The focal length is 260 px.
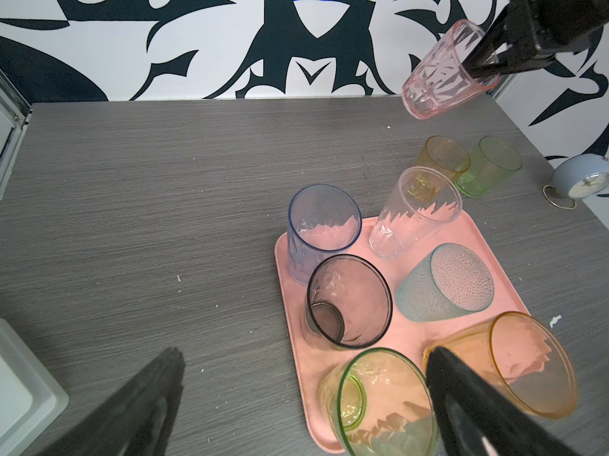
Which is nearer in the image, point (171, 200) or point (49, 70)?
point (171, 200)

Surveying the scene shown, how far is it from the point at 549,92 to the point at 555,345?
72.1 cm

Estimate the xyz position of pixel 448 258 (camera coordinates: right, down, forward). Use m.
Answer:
(0.173, 0.034, 0.311)

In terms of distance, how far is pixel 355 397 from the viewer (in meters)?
0.32

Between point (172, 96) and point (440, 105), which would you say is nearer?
point (440, 105)

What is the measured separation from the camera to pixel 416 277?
32.8 cm

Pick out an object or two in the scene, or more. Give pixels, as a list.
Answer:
- salmon-pink tray (501, 292)

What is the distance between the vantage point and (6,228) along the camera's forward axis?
36.1 cm

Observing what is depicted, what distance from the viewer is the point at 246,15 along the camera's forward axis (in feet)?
1.56

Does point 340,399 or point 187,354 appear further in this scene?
point 187,354

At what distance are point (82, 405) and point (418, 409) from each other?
353mm

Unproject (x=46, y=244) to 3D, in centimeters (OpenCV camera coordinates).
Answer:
(-36.6, 2.1, 35.9)

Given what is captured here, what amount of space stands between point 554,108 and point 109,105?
106.0cm

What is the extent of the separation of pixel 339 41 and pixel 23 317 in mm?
694

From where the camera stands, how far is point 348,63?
1.975ft

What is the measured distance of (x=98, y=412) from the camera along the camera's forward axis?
6.5 cm

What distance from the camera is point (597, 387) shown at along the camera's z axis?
0.39m

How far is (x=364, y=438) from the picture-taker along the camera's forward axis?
28.6 centimetres
